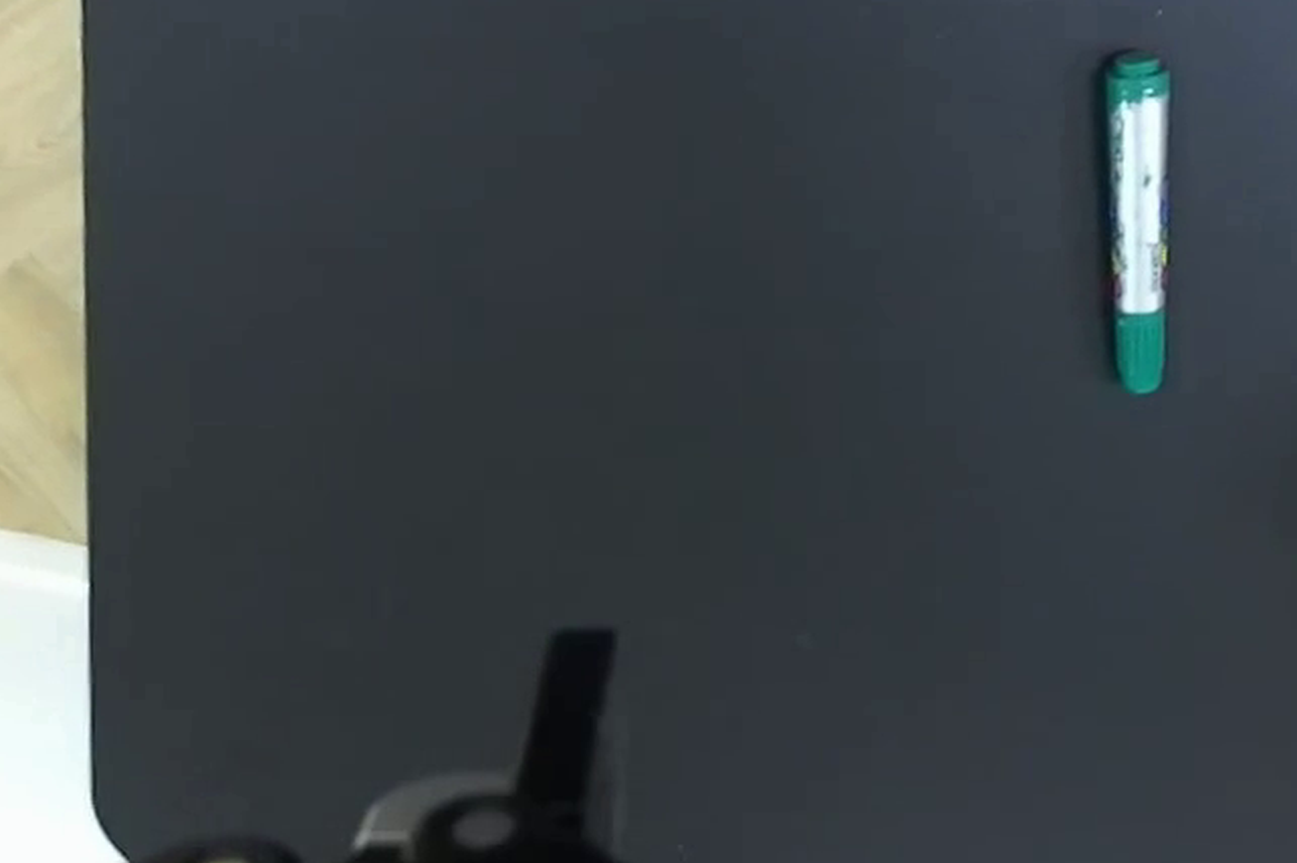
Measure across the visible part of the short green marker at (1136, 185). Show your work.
Physical span ≈ 12.0 cm
Endpoints: (1136, 53), (1136, 392)
Apparent span = 392 - 53 = 339 px
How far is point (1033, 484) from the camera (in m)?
0.567
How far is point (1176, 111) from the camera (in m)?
0.496
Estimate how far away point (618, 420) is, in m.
0.554
